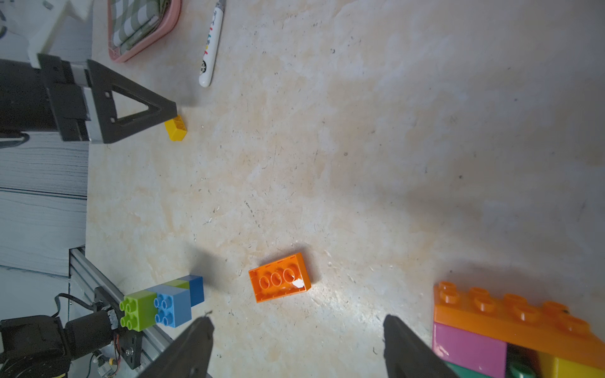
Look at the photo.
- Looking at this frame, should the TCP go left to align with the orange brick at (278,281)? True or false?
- True.
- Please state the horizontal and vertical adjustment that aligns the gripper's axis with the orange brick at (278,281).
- 0.021 m left, 0.071 m down.
